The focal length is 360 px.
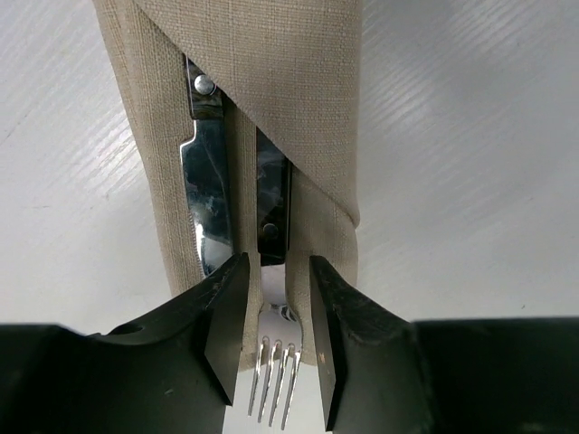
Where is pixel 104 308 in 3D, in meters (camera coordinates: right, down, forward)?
(-0.102, 0.047, 0.190)

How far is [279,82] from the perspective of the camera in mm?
113

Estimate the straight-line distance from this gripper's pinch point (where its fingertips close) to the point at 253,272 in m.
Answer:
0.01

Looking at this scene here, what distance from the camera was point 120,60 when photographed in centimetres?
12.0

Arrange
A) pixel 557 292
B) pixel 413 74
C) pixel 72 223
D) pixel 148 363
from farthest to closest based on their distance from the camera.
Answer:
pixel 557 292
pixel 72 223
pixel 413 74
pixel 148 363

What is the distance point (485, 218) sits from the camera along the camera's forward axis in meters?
0.17

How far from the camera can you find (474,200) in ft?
0.54

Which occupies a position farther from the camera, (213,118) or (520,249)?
(520,249)

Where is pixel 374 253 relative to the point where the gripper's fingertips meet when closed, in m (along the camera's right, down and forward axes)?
(0.047, 0.000, 0.028)

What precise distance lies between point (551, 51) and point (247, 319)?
166 millimetres

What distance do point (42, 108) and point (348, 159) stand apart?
12.2 cm

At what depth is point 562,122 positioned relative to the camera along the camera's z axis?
5.81 inches

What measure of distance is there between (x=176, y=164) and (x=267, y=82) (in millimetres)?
45

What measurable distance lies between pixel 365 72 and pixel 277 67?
43mm

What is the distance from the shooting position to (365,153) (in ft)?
0.50

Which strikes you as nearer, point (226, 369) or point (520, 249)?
point (226, 369)

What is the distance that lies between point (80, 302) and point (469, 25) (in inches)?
8.70

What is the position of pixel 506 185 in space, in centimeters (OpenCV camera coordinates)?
(9.8, -1.7, 16.1)

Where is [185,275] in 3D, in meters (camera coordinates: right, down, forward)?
(-0.046, 0.023, 0.152)

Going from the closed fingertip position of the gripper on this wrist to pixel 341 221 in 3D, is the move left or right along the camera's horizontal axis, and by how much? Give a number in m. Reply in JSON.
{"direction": "right", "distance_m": 0.026}

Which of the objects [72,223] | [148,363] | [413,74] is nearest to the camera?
[148,363]

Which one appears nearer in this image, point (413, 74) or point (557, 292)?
point (413, 74)

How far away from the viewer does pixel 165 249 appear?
14.6 centimetres

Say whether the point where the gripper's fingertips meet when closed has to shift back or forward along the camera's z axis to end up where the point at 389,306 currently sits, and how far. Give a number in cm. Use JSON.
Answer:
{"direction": "forward", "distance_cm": 4.6}

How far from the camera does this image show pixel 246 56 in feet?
0.35

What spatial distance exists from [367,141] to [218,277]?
84mm

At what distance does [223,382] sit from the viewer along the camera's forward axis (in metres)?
0.09
